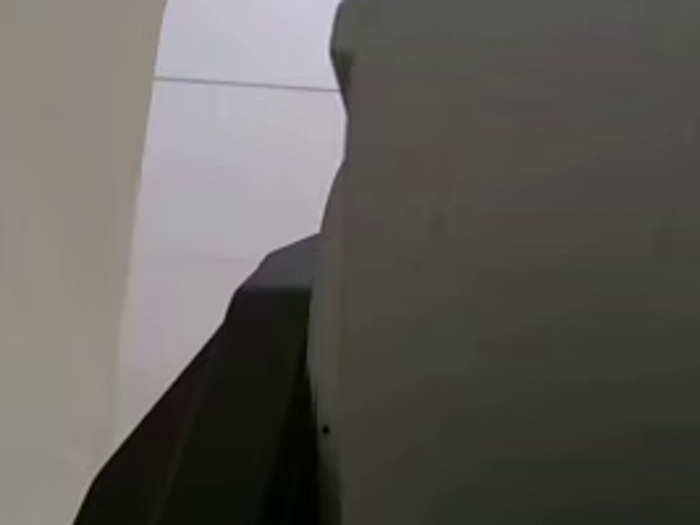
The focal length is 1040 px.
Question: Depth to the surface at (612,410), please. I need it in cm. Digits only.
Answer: 6.2

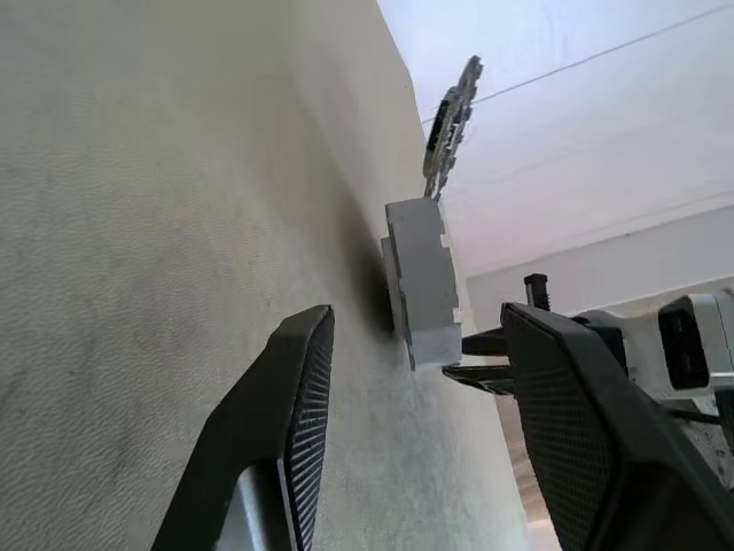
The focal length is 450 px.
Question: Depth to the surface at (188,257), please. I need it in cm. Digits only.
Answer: 11.3

